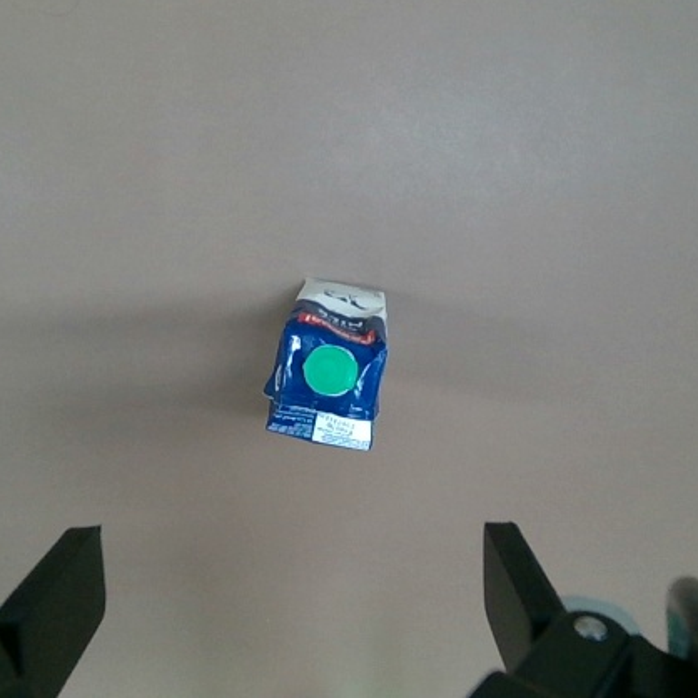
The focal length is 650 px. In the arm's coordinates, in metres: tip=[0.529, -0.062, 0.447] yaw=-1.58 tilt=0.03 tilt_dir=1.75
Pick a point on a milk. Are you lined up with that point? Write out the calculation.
Milk: at (333, 371)
Spot straight below the gripper: (328, 344)
Gap right in the picture: about 0.003 m
Gap up in the picture: about -0.017 m
Picture right, in the arm's axes = (cos(yaw), sin(yaw)) = (cos(-1.58), sin(-1.58)) = (-0.009, -1.000)
Picture up, in the arm's axes = (-sin(yaw), cos(yaw)) = (1.000, -0.009)
Move = gap right * picture right + gap up * picture up = 0.003 * (-0.009, -1.000) + (-0.017) * (1.000, -0.009) = (-0.017, -0.003) m
Target = tip + move = (0.529, -0.062) + (-0.017, -0.003) = (0.512, -0.065) m
Length of the move = sqrt((-0.017)^2 + (-0.003)^2) = 0.017 m
Lined up (within 0.02 m)? 0.017 < 0.02, so yes
